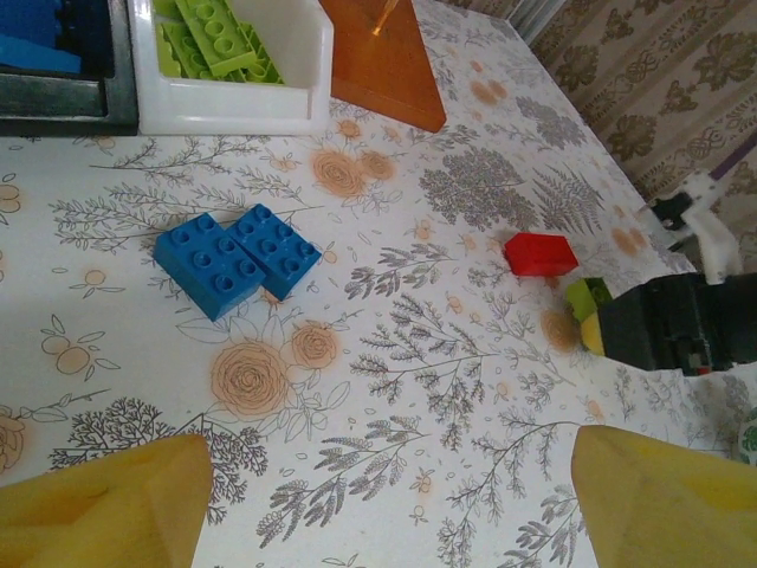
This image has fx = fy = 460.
**If the arm jogs its gripper a bit to the left in the camera image, does that move it toward or away from the lime brick @ (586, 295)?
A: toward
B: away from**
B: away from

**With x increasing rightward, is the step dx from the image centre to the lime brick @ (586, 295) positive?
A: no
B: yes**
B: yes

**Does the red brick @ (541, 253) appear somewhere other than left of the photo's centre?
A: yes
B: no**
A: yes

**Moving the red brick @ (541, 253) the greatest distance sideways to touch a side border, which border, right or left, would it touch?
A: right
B: left**
B: left

